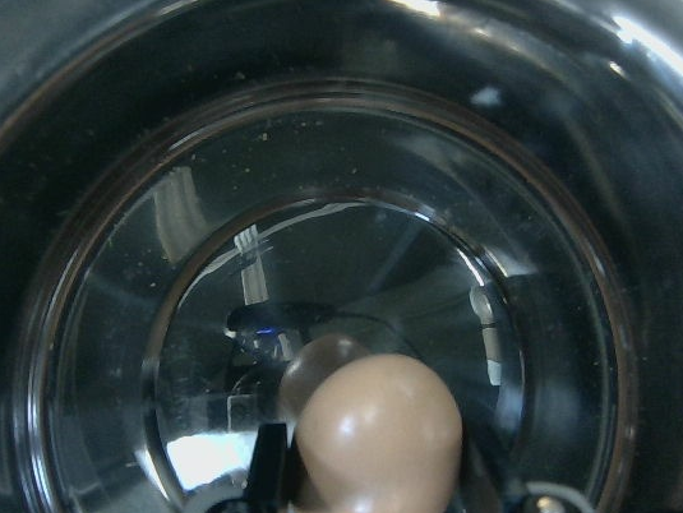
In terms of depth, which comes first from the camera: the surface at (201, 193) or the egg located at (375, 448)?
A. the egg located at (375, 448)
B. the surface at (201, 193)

A

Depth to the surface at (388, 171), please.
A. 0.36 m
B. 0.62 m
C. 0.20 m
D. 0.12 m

C

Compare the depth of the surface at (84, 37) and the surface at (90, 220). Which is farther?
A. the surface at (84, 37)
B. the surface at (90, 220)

B

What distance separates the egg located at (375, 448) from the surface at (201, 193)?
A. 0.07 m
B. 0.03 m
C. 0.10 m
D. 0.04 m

C

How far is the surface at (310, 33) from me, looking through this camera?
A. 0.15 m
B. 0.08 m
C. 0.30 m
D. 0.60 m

A

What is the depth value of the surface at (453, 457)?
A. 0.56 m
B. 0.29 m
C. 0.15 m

C

